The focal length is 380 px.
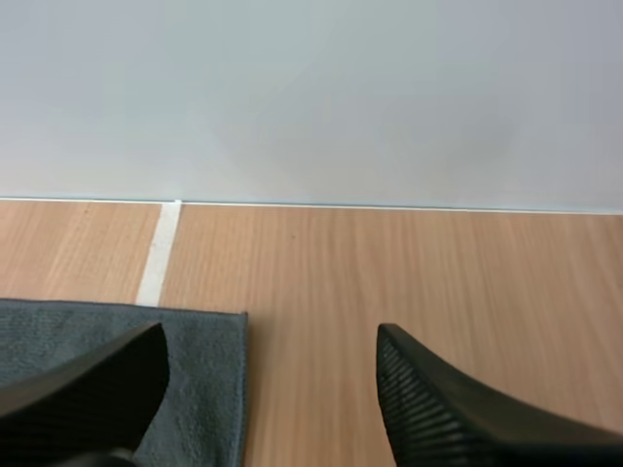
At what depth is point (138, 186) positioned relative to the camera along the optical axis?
20.4 centimetres

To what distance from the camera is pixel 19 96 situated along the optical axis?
14.7cm

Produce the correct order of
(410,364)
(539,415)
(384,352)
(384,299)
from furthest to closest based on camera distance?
(384,299) > (384,352) > (410,364) > (539,415)

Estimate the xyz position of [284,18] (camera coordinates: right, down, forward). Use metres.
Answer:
(-0.009, -0.066, 0.113)

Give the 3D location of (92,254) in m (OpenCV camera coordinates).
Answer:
(-0.124, 0.010, 0.208)

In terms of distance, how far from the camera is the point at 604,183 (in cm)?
18.2

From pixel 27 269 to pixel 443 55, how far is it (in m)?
0.231

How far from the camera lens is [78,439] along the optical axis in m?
0.072

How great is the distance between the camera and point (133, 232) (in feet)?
0.699

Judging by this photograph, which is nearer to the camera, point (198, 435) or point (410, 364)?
point (410, 364)

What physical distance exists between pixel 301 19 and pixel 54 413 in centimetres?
11.6

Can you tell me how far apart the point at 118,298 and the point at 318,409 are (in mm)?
118

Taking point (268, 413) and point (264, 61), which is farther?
point (268, 413)

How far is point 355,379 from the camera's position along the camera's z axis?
0.175 metres

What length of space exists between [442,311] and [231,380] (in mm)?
107

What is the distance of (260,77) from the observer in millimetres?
133

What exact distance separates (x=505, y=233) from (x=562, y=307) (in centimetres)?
4.6

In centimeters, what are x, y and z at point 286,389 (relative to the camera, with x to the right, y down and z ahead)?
(-1.3, 7.1, 17.4)

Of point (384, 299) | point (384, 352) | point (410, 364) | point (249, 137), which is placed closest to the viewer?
point (410, 364)

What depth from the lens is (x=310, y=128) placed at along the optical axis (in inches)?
6.16

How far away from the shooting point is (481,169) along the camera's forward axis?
0.177m

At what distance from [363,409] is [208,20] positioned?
0.164 m

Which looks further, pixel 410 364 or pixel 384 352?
pixel 384 352
